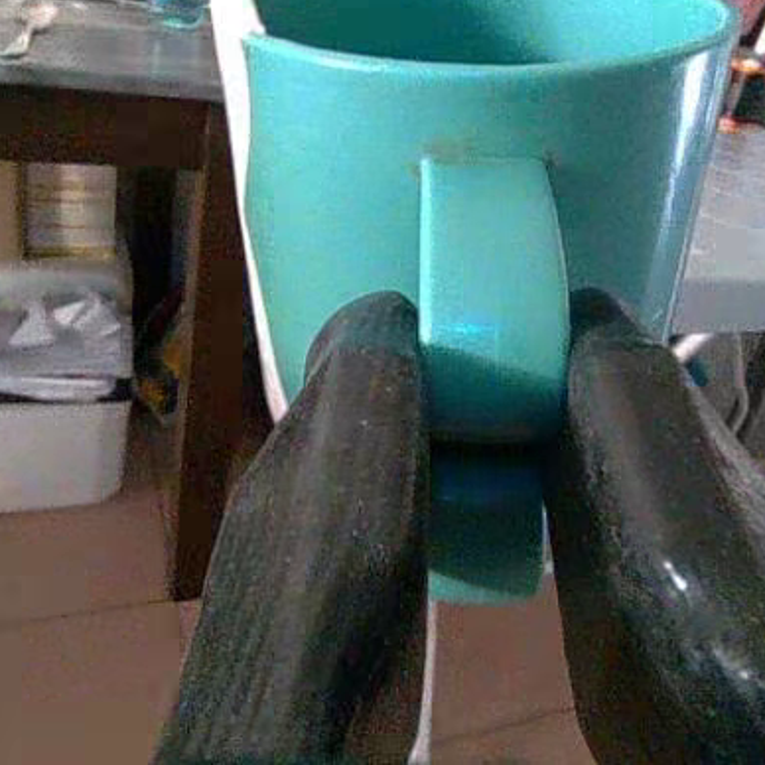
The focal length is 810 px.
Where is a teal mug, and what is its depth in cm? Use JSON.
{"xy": [468, 135], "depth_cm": 9.6}
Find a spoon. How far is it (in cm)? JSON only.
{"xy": [38, 14], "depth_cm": 83.8}
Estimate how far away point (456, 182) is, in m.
0.092
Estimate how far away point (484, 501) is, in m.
0.081
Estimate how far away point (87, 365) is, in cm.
110.7
